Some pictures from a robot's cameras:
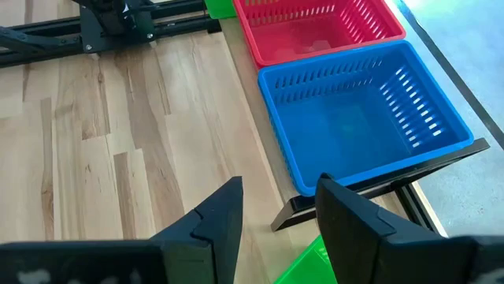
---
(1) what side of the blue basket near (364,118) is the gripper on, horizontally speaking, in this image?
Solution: left
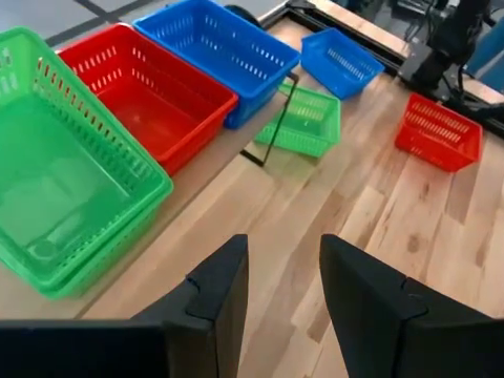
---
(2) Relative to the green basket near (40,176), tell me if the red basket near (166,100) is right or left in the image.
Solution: right
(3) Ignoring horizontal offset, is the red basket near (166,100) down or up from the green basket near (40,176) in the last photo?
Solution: up
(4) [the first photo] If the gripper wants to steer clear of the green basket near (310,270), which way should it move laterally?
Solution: left
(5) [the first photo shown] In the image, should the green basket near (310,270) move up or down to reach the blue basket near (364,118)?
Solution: up
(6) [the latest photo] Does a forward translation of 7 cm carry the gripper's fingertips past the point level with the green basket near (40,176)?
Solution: no
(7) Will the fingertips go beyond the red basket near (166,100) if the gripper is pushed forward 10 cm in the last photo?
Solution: no
